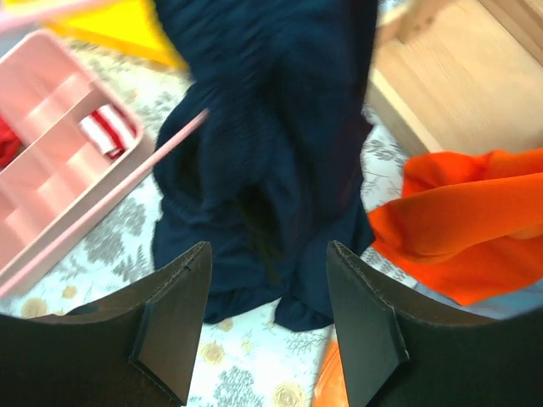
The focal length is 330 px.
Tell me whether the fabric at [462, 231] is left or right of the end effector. right
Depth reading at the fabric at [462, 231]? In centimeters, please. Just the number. 24.5
